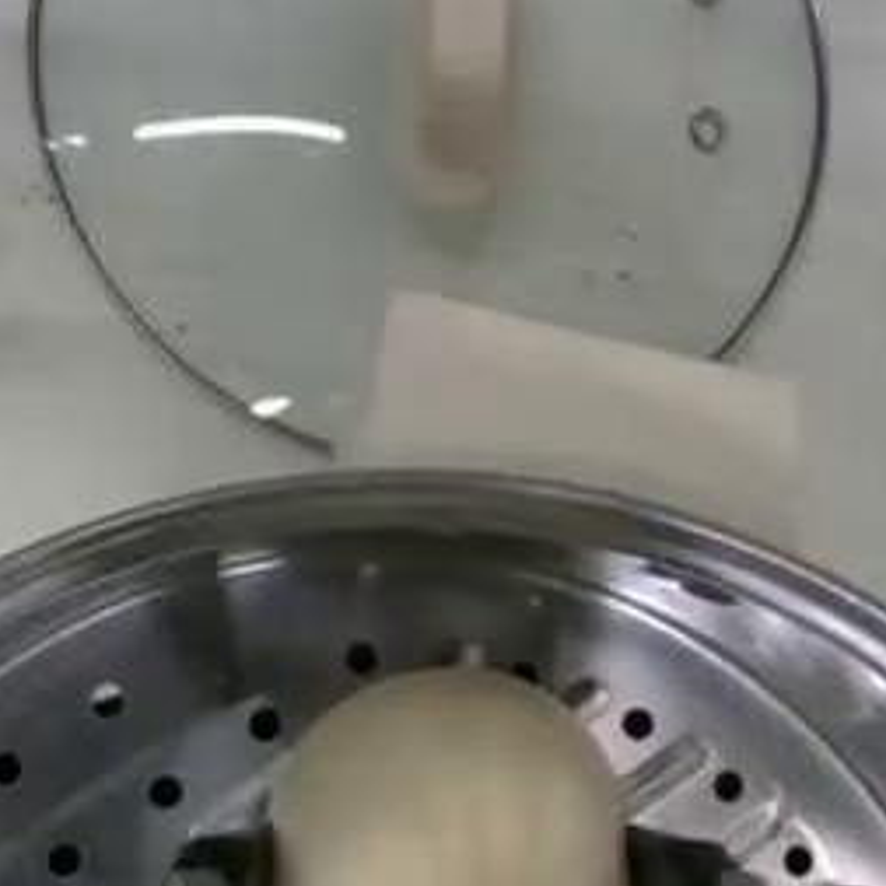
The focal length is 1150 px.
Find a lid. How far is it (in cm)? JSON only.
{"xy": [492, 120], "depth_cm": 36.0}
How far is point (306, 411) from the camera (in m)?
0.391
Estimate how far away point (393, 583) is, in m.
0.251
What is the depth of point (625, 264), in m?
0.408
